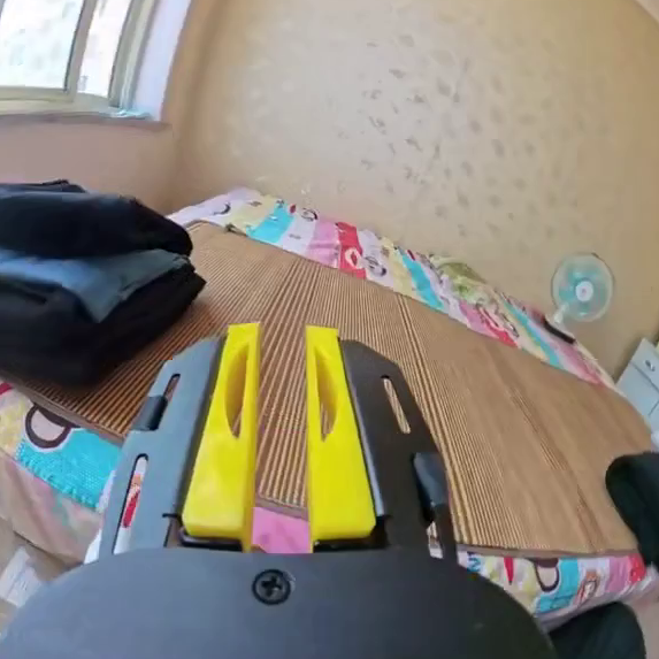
Q: depth from camera for the surface at 383,122
A: 1.50 meters, roughly.
Q: Estimate how far from the lens the surface at 480,230 is.
A: About 1.72 meters from the camera.
Q: How far is the surface at 244,114 from me, looking through this camera?
A: Looks like 1.49 meters.
Q: What's the spatial distance between the surface at 199,139 and the surface at 428,359?
A: Somewhere around 1.66 meters.
